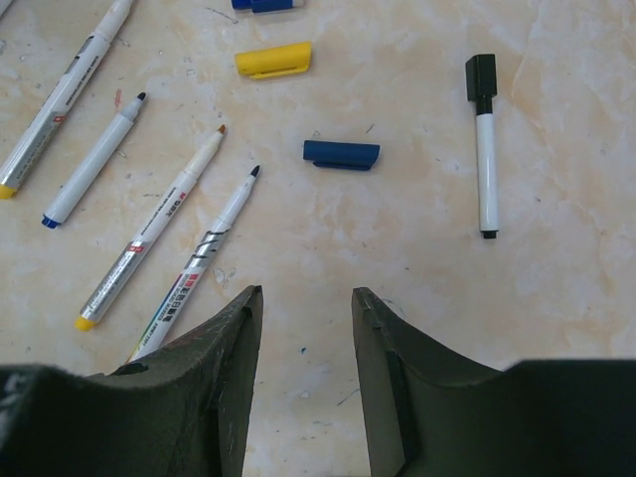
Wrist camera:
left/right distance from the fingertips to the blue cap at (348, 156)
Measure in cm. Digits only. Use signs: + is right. +2
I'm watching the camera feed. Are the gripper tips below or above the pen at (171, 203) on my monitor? below
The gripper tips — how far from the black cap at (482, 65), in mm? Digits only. 168
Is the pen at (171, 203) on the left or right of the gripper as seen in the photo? left
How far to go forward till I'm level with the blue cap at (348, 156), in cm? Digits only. 9
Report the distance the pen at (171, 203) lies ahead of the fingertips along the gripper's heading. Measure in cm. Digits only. 7
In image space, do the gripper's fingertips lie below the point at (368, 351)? no
